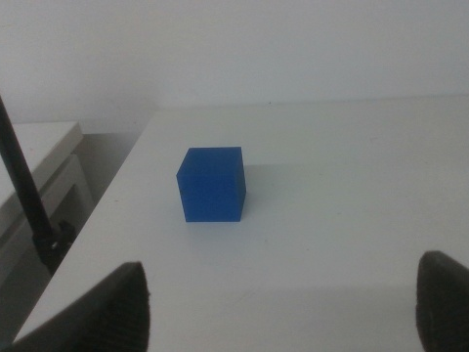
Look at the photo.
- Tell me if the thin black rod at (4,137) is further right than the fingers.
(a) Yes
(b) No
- (b) No
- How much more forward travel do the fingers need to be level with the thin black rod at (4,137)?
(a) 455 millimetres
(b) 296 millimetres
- (b) 296 millimetres
